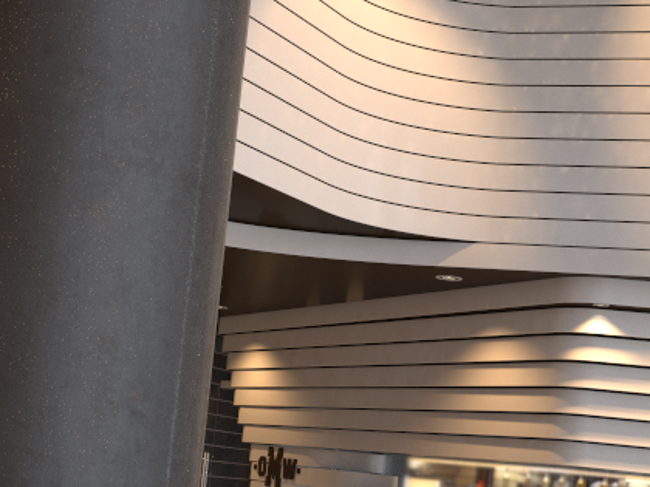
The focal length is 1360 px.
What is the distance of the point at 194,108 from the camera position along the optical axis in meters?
1.41

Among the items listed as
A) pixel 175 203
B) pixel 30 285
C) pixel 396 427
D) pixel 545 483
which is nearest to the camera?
pixel 30 285

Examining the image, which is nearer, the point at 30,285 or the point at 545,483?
the point at 30,285

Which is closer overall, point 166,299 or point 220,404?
point 166,299

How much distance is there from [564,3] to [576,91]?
61 cm

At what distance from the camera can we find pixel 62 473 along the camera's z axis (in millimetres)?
1283

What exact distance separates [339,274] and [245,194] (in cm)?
187

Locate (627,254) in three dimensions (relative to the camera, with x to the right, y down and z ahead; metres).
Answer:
(1.97, 0.08, 9.08)

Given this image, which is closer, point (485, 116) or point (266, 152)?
point (266, 152)

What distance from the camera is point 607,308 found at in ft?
31.0

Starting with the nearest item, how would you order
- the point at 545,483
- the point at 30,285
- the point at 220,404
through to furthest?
the point at 30,285
the point at 545,483
the point at 220,404

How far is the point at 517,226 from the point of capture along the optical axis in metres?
9.33

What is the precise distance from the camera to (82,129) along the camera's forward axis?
1.33m

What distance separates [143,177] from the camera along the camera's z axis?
136cm

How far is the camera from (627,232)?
911 cm

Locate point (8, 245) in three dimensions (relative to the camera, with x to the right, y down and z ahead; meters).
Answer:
(-0.30, 0.00, 1.31)

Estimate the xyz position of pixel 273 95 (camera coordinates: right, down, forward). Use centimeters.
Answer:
(-31, -87, 833)

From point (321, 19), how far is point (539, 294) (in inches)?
95.9

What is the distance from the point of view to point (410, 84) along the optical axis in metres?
9.43

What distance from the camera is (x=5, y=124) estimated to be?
1327mm

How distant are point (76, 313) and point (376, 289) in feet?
31.5

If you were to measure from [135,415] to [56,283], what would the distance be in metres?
0.15

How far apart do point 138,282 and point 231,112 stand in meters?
0.24
